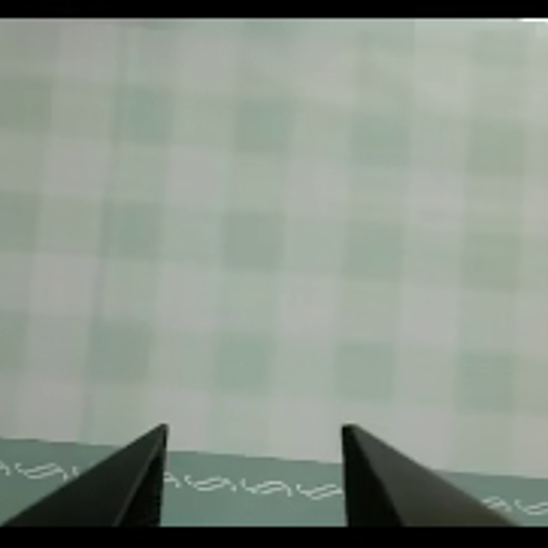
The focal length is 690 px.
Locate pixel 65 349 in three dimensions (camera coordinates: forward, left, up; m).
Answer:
(0.448, 0.137, -0.050)

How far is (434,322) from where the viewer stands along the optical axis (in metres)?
0.476

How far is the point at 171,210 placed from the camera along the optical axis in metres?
0.471

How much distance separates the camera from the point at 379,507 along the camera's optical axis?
0.518 feet

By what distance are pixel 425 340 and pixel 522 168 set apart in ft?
0.467

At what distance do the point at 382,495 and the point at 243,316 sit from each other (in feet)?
1.025

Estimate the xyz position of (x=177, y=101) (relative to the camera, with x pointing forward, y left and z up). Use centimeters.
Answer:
(48.3, 6.7, 11.9)

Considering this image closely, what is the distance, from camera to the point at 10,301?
450mm

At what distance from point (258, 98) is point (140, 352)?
0.194 m

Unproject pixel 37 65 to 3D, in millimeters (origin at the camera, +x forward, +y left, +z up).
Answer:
(476, 161, 142)

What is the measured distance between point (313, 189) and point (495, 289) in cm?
14.2

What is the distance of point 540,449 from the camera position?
0.463 meters

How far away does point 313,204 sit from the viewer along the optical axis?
481 millimetres

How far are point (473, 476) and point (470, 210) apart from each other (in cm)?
18.1

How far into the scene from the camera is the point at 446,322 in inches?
18.75

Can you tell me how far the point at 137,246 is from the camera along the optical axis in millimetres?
465

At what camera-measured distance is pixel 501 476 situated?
1.503ft

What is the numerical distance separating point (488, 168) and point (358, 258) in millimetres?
114
